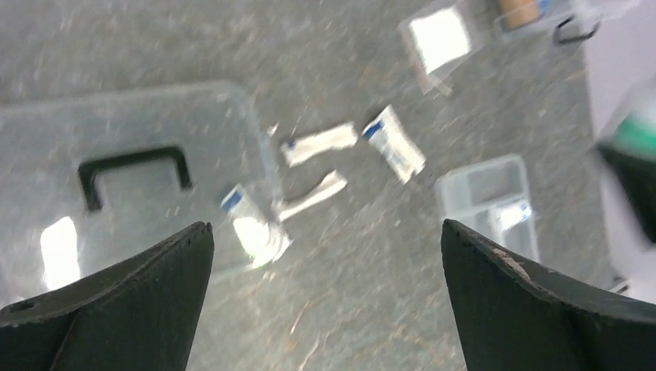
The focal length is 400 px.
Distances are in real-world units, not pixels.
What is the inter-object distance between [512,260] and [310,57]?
353 millimetres

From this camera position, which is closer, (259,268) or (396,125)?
(259,268)

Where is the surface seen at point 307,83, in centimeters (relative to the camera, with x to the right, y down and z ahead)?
(-2.1, -10.6, 40.9)

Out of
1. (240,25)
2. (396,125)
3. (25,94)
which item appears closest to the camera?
(25,94)

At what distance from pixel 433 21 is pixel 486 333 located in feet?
1.550

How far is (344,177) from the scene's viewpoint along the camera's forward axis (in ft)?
1.409

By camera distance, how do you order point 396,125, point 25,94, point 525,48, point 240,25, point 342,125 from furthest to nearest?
1. point 525,48
2. point 396,125
3. point 342,125
4. point 240,25
5. point 25,94

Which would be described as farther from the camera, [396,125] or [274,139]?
[396,125]

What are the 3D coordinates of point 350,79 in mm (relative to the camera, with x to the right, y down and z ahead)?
(25, -118, 435)

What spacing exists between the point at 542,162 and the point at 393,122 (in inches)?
11.91

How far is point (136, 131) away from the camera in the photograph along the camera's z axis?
1.083 feet

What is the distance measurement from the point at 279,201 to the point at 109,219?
147 millimetres

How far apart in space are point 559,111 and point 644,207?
0.418 m

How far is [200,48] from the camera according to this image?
356mm

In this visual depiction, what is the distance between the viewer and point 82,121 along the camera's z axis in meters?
0.311

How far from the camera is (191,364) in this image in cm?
34.9

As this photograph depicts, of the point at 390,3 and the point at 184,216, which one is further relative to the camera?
the point at 390,3

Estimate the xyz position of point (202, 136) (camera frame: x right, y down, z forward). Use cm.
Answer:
(-11.3, -4.4, 35.6)

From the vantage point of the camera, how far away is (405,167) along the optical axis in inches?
18.31

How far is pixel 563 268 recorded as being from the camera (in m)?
0.633

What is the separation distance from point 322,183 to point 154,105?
0.175 m

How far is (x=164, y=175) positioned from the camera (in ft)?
1.117

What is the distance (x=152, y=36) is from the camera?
33.7 cm
